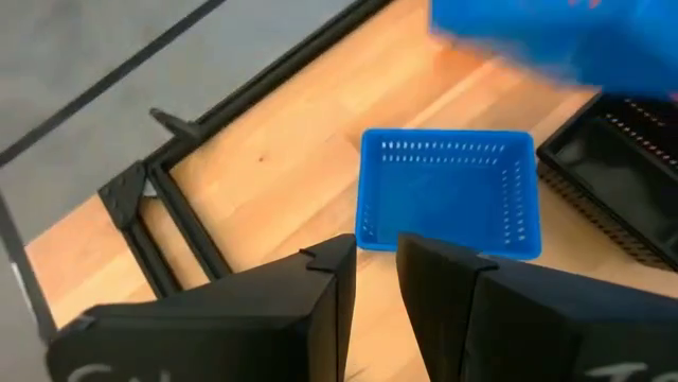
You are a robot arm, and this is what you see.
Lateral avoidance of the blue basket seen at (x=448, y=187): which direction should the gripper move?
left
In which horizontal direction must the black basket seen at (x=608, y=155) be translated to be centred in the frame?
left
